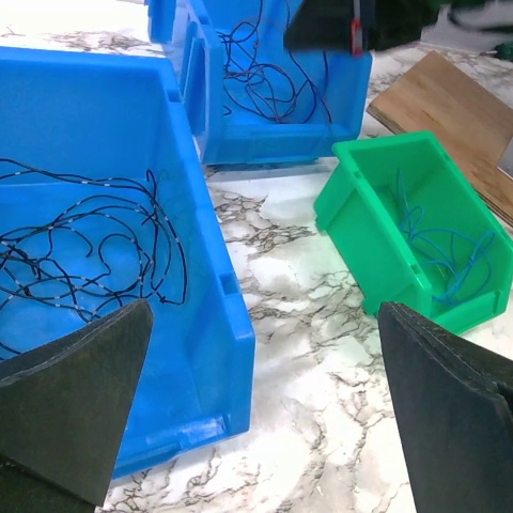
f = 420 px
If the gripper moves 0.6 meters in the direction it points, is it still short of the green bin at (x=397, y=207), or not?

No

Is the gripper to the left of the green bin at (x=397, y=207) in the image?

Yes

